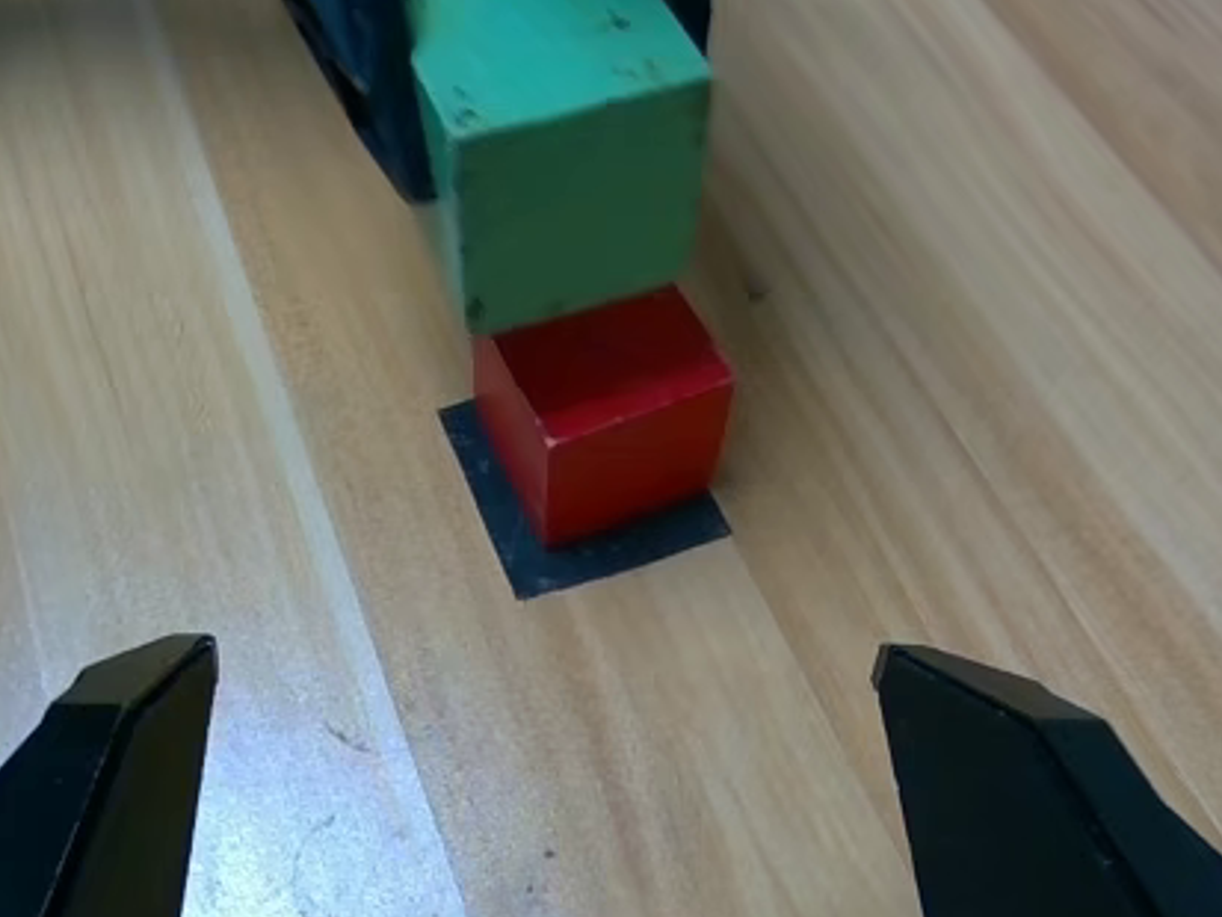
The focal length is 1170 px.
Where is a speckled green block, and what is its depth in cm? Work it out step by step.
Pixel: (560, 75)
Opposite edges: (434, 152), (704, 113)
Size in pixels = sqrt((704 - 434)^2 + (152 - 113)^2) = 273 px
Real size ≈ 4.2 cm
Depth = focal length * real size / size in pixels = 1170 * 4.2 / 273 = 18.0 cm
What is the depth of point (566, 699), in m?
0.239
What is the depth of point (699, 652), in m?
0.242
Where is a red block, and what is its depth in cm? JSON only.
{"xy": [605, 400], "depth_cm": 22.8}
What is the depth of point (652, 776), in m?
0.230
